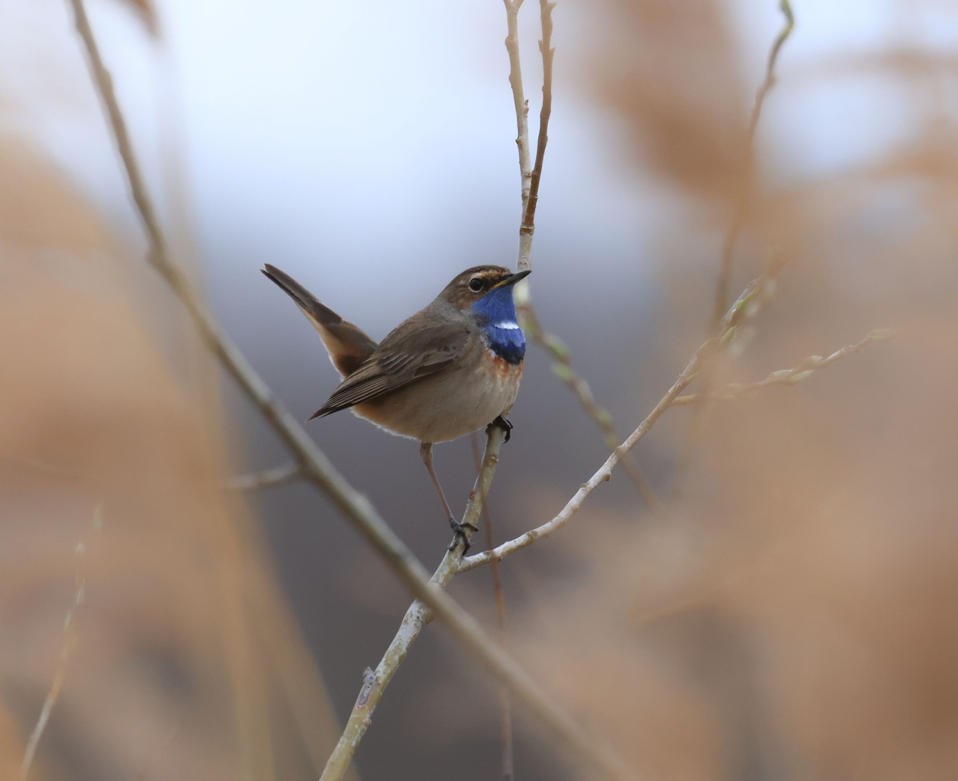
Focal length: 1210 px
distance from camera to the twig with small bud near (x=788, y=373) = 48.0 cm
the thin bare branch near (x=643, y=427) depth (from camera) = 54.9 cm
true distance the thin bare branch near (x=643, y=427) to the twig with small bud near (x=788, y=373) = 8.8 cm
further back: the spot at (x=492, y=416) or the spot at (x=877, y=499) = The spot at (x=492, y=416)
